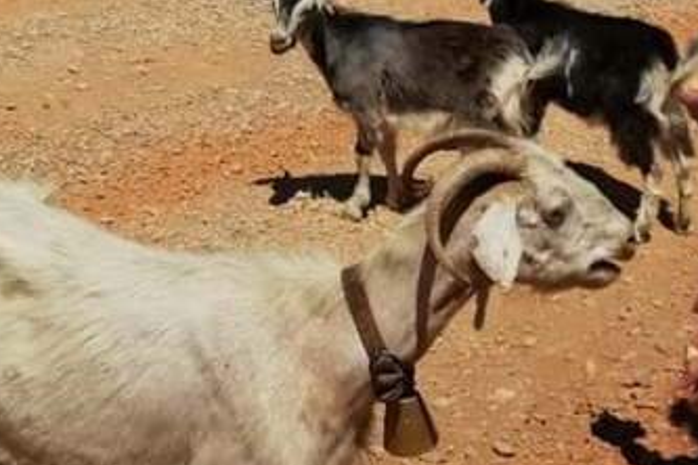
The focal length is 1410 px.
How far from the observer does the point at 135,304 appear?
147 inches

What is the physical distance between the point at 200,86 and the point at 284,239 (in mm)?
1691

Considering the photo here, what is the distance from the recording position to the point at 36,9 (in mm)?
8699

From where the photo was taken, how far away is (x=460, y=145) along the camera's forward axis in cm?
348

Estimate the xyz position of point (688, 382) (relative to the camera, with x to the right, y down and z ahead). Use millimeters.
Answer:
(531, 236, 2184)

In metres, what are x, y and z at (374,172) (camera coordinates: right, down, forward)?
(0.13, -0.30, 7.14)

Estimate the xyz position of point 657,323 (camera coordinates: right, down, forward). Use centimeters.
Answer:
(123, 37, 556)

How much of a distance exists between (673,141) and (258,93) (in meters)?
2.42

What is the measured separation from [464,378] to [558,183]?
5.89 feet

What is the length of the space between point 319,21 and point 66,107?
1.38 metres

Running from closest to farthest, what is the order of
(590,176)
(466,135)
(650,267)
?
(466,135) → (650,267) → (590,176)

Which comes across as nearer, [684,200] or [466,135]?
[466,135]

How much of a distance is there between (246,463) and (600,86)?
3.63 metres

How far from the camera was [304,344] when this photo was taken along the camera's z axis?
3.57 metres

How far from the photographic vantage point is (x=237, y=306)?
364 centimetres

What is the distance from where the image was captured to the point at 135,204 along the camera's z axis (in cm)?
651

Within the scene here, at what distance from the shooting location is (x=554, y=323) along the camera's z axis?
5489 mm

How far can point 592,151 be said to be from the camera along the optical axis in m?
7.55

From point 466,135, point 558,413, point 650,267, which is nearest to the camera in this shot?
point 466,135

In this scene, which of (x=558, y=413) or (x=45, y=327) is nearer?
(x=45, y=327)

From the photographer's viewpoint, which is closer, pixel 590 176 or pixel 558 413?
pixel 558 413

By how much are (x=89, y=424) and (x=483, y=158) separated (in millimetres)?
1234

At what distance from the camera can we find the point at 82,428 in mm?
3754
